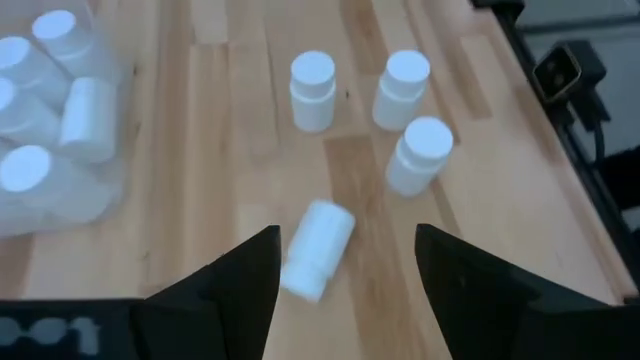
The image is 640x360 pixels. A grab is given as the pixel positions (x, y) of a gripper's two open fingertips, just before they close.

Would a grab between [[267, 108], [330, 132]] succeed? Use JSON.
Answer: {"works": false, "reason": "slips"}

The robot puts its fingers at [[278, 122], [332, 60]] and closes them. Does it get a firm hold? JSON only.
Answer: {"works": true}

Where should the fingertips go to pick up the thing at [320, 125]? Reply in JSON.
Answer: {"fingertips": [[279, 94], [345, 92]]}

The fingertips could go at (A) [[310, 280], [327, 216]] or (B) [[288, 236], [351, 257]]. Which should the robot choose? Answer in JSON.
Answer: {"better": "B", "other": "too_narrow"}

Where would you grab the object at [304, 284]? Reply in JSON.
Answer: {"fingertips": [[283, 239], [351, 268]]}

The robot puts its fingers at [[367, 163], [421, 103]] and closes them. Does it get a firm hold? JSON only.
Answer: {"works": false, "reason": "slips"}

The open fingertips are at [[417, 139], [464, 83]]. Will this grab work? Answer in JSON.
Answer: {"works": false, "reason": "finger_hits_object"}

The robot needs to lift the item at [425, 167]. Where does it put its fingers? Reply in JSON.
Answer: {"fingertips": [[385, 142], [451, 177]]}

